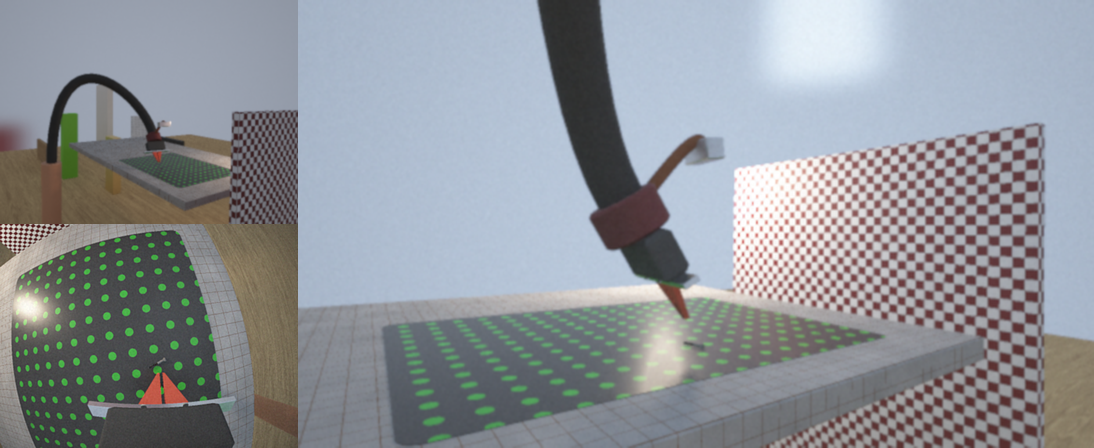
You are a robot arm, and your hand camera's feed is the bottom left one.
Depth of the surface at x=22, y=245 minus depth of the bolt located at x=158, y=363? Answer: around 5.9 inches
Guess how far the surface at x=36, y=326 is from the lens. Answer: around 8.0 inches
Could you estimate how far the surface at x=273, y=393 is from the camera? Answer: around 32.5 inches
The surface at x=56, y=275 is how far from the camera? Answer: around 8.4 inches
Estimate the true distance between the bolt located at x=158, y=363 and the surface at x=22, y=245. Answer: around 26.8 inches
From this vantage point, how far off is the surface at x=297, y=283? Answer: around 37.6 inches
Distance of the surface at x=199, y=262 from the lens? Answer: around 8.4 inches
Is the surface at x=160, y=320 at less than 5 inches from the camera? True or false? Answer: false
